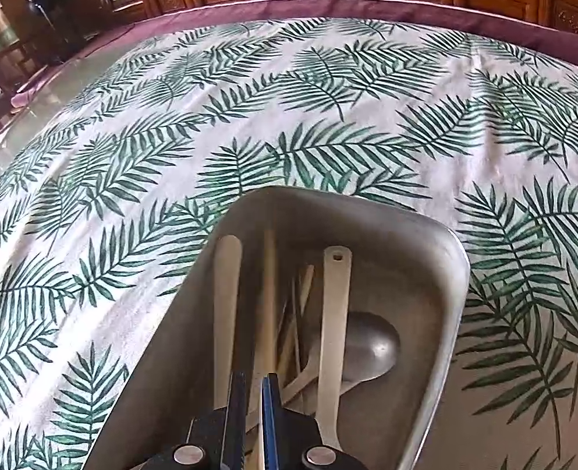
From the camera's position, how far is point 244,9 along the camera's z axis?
0.981 meters

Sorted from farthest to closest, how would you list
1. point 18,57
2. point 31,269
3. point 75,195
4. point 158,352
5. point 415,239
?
point 18,57 → point 75,195 → point 31,269 → point 415,239 → point 158,352

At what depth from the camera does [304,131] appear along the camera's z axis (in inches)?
12.02

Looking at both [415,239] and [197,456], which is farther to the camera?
[415,239]

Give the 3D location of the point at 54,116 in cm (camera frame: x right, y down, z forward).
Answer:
(-38.9, -22.4, 49.9)

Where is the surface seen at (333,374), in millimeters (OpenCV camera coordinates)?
(21, 62, 153)

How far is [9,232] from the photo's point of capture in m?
0.320

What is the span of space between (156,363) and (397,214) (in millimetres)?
133

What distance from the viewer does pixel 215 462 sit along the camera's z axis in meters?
0.070

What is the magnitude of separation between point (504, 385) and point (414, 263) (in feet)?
0.275

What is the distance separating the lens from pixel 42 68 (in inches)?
46.25

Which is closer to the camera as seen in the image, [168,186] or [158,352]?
[158,352]

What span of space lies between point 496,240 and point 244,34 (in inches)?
18.90

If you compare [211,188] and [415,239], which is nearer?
[415,239]

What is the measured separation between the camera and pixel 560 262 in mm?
191

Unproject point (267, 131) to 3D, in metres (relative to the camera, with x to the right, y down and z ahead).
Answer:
(-0.018, -0.094, 0.315)

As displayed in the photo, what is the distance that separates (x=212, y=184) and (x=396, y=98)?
0.192m

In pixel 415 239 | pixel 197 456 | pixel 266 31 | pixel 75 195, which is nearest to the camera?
pixel 197 456

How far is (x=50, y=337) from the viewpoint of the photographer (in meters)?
0.220

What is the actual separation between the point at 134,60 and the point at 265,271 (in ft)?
1.830

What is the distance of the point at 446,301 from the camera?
0.173 meters

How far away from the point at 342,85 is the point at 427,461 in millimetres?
335

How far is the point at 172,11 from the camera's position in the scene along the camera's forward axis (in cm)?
121.8
